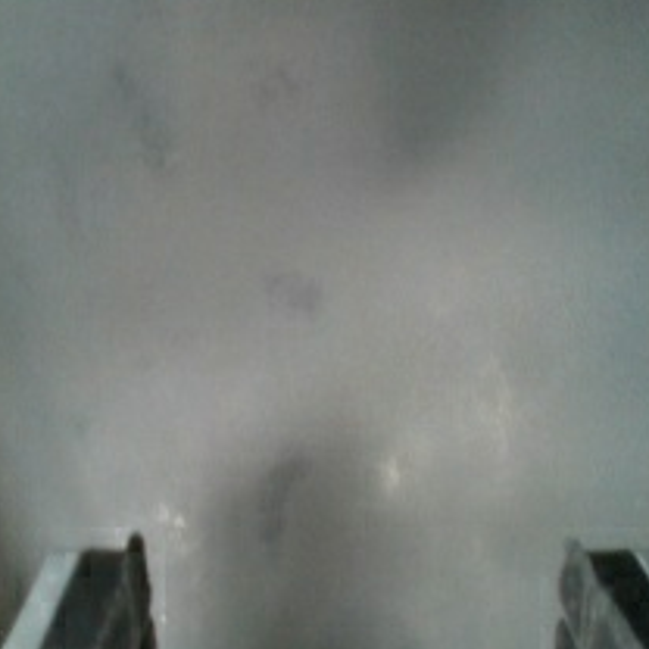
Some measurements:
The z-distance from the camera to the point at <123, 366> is five inches.
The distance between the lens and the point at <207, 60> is four inches.
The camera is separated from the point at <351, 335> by five inches.
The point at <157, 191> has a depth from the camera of five inches.
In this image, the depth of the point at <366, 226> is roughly five inches.
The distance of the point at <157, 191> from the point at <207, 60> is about one inch.
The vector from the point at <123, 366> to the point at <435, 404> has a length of three inches.
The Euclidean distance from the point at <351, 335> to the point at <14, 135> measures three inches.
